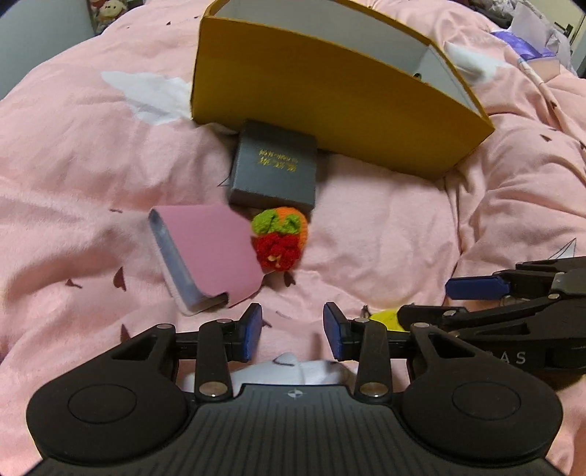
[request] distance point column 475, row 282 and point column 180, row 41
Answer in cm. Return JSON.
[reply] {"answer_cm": 42.5}
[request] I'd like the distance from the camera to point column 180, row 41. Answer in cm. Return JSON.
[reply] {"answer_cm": 26.3}
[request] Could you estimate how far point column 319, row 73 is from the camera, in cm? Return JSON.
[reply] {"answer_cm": 19.0}
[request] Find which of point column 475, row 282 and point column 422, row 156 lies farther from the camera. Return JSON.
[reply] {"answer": "point column 422, row 156"}
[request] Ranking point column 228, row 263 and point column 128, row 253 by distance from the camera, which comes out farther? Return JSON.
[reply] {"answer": "point column 228, row 263"}
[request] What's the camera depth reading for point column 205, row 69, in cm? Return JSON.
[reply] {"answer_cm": 18.3}
